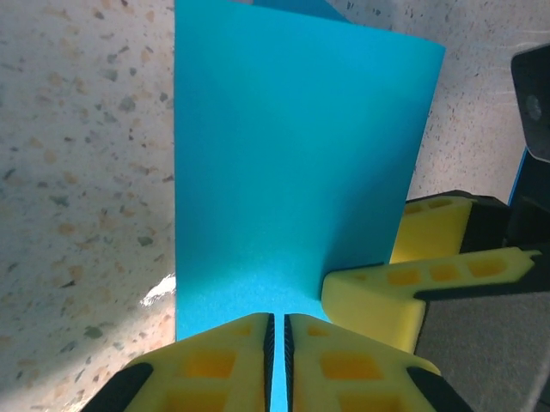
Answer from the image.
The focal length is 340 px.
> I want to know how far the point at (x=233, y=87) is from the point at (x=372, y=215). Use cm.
6.8 cm
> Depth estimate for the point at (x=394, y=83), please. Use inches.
4.1 in
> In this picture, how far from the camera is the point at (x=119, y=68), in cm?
7.4 cm
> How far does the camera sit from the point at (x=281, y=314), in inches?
4.8 in
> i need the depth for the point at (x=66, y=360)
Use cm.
8.3 cm
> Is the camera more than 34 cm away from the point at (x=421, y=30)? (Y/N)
N
